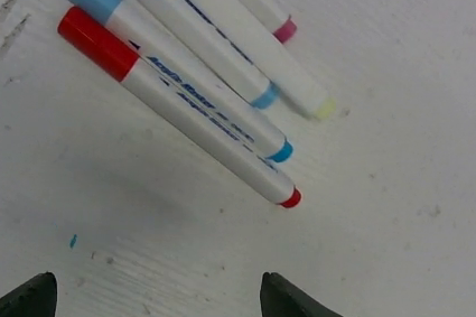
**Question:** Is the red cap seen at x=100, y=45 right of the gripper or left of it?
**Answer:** Pretty sure it's left.

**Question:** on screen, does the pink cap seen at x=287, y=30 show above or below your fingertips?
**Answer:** The pink cap seen at x=287, y=30 appears above the fingertips in the picture.

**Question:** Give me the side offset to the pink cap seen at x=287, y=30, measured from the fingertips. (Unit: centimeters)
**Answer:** About 4.9 cm to the right.

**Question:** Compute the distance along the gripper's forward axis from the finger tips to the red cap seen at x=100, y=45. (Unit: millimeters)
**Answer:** I'd say 75 mm.

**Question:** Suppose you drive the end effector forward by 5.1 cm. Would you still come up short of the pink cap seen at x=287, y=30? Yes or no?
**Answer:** Yes.

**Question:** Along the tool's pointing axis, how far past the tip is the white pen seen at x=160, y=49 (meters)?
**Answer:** 0.078 m or so.

